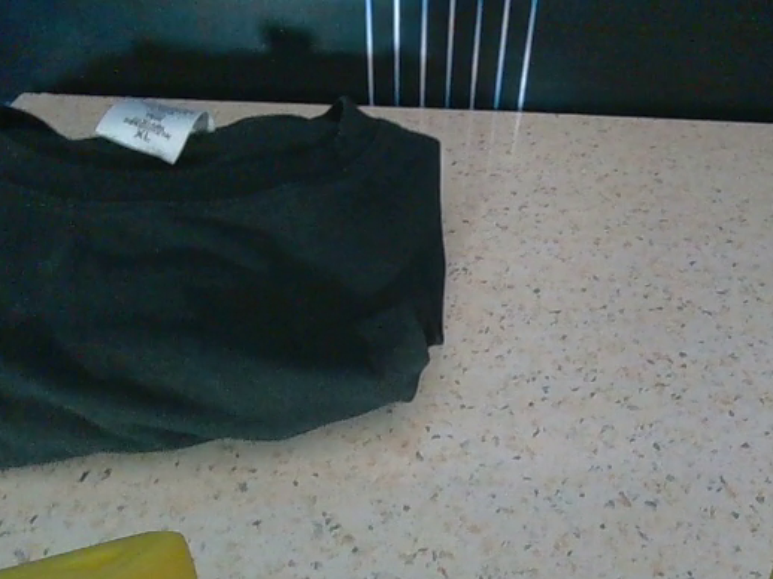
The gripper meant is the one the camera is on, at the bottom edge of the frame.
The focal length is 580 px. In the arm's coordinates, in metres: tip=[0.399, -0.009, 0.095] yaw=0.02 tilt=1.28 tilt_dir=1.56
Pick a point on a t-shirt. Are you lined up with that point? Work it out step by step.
T-shirt: pixel (203, 299)
Spot straight below the gripper: below the picture
Gap right in the picture ≈ -0.090 m
Gap up in the picture ≈ 0.111 m
Picture right, in the arm's axes = (cos(yaw), sin(yaw)) = (cos(0.02), sin(0.02)) = (1.000, 0.020)
Picture up, in the arm's axes = (-sin(yaw), cos(yaw)) = (-0.020, 1.000)
Move = gap right × picture right + gap up × picture up = -0.090 × (1.000, 0.020) + 0.111 × (-0.020, 1.000) = (-0.092, 0.109) m
Goal = tip + move = (0.399, -0.009) + (-0.092, 0.109) = (0.307, 0.100) m
Length of the move = √((-0.092)² + 0.109²) = 0.143 m
Lined up (within 0.02 m)? 0.143 ≥ 0.02, so no
